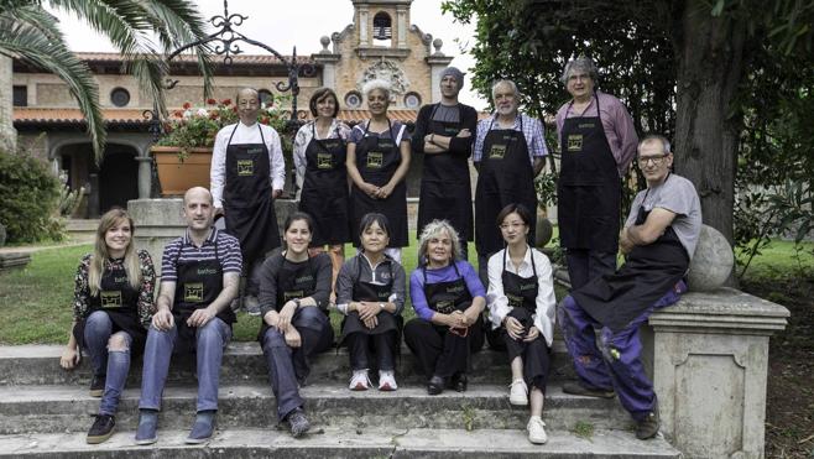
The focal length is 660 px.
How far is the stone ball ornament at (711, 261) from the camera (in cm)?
379.1
